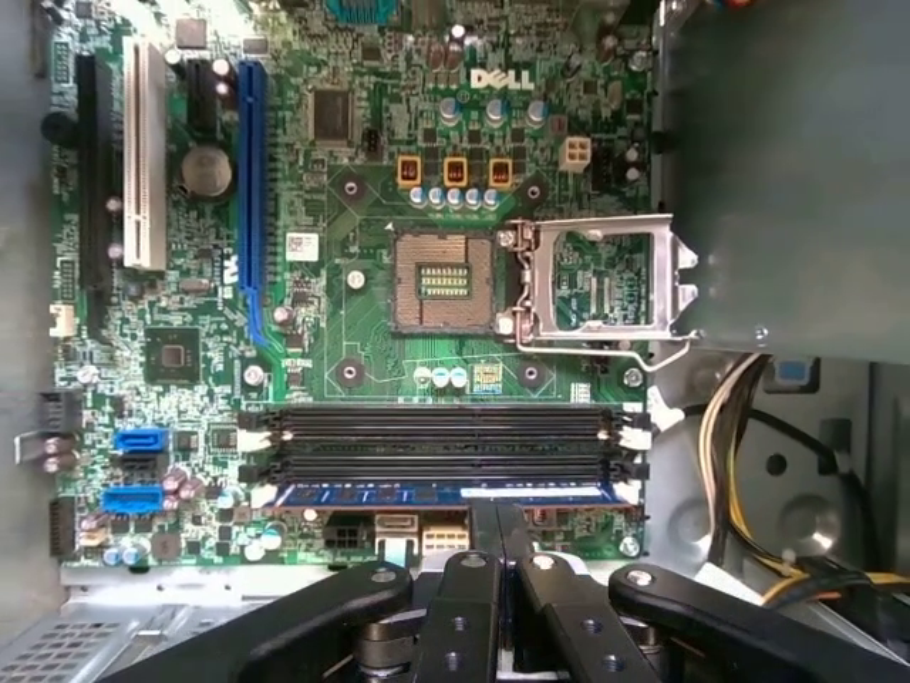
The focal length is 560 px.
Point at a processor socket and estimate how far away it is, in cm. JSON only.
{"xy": [442, 278], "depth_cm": 23.2}
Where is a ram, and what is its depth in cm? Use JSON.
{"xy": [427, 494], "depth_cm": 21.9}
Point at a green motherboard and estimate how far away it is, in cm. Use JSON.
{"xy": [356, 185], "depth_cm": 23.1}
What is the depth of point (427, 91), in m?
0.231
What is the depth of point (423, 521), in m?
0.229
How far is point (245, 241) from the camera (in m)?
0.219
